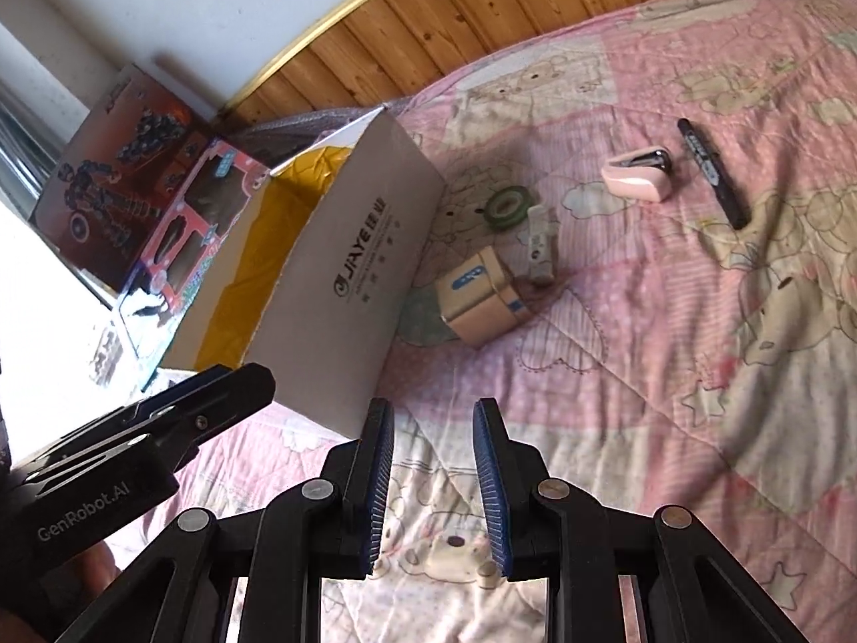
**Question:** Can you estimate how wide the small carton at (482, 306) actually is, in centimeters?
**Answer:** 5.3 cm

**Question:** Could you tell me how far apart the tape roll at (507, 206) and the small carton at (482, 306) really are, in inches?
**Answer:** 5.5 in

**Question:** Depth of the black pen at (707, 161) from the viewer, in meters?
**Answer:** 0.248 m

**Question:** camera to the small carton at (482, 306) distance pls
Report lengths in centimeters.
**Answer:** 27.5 cm

